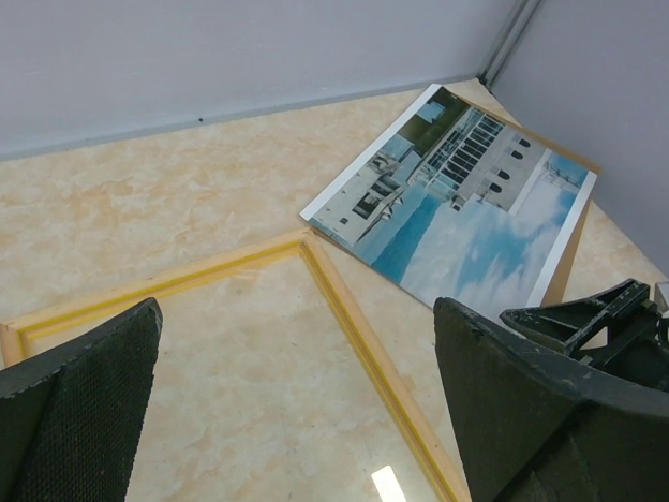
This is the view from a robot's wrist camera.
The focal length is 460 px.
Query: Find out if the surface at (x=148, y=147) is farther than 30 centimeters from the camera
Format: JSON
Result: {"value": true}
Query: Farther one, the surface at (x=282, y=173) or the surface at (x=163, y=227)? Format: JSON
Result: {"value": "surface at (x=282, y=173)"}
Query: Of the two, the surface at (x=265, y=160) and the surface at (x=317, y=460), which is closest to the camera? Format: JSON
Result: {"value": "surface at (x=317, y=460)"}
Query: The surface at (x=298, y=242) is how far from the camera? [cm] Format: JSON
Result: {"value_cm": 54.9}
Query: Tell me the distance from the viewpoint to the surface at (x=114, y=126). [cm] Format: JSON
Result: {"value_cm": 59.8}
Query: If I drew a straight line from the surface at (x=163, y=227) to the surface at (x=298, y=242), how long would it be? [cm] Format: JSON
Result: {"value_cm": 15.9}
